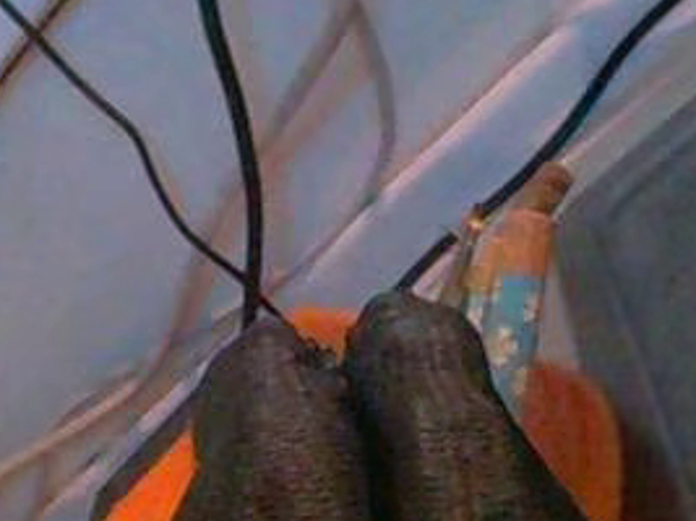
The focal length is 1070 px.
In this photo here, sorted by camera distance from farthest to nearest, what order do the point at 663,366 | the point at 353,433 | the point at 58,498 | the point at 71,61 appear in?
the point at 58,498, the point at 71,61, the point at 663,366, the point at 353,433

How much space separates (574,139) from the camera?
44.1cm

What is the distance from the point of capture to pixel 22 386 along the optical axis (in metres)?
0.517

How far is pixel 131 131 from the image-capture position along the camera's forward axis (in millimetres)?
439

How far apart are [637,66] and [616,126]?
29mm

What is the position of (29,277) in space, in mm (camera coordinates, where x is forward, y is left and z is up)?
(485, 152, -9)

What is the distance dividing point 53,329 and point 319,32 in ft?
0.641

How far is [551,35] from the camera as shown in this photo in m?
0.437

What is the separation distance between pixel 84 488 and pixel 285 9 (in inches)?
10.86

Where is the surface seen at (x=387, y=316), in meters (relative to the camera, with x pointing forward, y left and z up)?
(0.091, -0.003, -0.005)

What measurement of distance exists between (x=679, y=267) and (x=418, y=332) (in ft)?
0.855

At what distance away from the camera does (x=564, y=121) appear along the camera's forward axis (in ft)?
1.453

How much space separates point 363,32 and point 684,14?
0.125 meters

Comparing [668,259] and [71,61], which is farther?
[71,61]

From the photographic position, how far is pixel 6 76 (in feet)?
1.440

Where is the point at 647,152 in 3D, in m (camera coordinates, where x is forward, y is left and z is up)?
(0.384, -0.106, 0.038)

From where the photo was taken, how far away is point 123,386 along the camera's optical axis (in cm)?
51.0

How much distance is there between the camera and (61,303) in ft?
1.607

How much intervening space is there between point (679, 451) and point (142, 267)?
0.906 feet

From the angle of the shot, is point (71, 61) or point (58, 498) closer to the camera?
point (71, 61)

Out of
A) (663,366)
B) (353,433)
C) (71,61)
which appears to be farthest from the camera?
(71,61)

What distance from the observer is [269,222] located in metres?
0.475

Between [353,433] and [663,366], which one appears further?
[663,366]
